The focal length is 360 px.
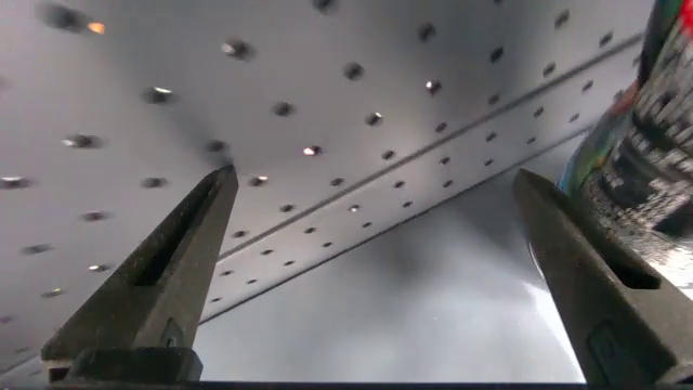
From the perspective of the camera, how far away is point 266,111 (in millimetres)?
108

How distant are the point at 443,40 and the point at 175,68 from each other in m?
0.078

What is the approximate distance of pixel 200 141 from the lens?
0.353 feet

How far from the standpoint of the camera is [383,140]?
0.140 meters

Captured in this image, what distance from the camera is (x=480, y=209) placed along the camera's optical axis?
0.195 metres

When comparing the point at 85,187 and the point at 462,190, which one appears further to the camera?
the point at 462,190

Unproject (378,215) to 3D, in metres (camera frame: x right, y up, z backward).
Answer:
(0.016, -0.010, -0.186)

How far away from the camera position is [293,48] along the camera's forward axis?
96 millimetres

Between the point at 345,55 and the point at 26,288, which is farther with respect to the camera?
the point at 26,288

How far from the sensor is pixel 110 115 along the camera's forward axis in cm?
9.0

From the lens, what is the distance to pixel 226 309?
0.214m

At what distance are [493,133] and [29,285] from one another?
198 millimetres

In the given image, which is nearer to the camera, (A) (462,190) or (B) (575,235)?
(B) (575,235)

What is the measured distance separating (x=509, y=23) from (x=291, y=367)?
185 mm

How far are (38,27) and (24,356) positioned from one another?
6.72 inches

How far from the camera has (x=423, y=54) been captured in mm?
114

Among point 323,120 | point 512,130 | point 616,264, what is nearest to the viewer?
point 616,264

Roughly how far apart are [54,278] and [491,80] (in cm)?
17.9

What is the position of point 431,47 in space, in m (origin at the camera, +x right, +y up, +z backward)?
(0.026, 0.047, -0.112)

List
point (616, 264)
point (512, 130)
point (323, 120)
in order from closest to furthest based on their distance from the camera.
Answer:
point (616, 264) → point (323, 120) → point (512, 130)

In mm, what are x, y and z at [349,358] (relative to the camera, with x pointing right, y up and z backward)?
(0, -84, -184)

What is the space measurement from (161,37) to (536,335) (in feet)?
0.604

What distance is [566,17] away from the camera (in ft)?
0.407
